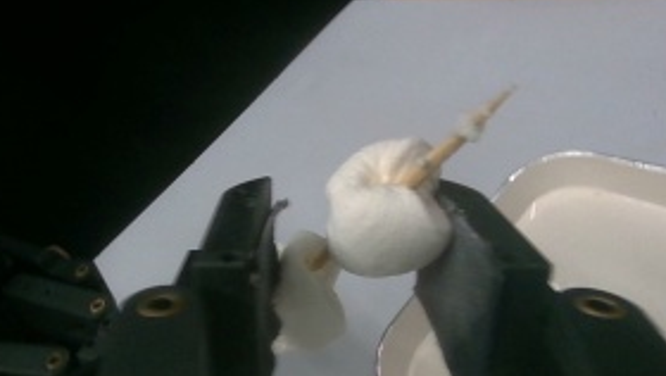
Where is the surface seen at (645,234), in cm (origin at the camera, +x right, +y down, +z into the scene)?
(13.4, 2.0, 23.1)

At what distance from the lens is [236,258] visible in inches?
2.99

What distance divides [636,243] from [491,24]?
0.23 metres

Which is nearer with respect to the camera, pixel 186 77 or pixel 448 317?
pixel 448 317

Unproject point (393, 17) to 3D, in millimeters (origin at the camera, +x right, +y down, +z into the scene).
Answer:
(56, -159, 492)

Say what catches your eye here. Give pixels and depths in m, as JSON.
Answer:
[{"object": "top marshmallow", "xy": [384, 215], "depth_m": 0.090}, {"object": "tray", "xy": [626, 167], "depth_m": 0.240}]

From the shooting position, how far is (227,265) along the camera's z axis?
0.07 meters

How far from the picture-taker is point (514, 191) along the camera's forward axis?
267 mm

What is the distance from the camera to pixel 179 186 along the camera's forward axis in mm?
494

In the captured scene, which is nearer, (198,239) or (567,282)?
(567,282)

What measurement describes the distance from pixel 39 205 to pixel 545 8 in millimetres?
920

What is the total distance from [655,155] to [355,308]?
0.17 m

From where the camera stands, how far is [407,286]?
0.914ft

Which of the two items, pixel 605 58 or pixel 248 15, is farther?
pixel 248 15

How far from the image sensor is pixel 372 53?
46.7 cm

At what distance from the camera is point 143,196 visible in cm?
104.1

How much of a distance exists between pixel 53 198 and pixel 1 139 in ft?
0.46

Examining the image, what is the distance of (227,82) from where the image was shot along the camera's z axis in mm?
1075
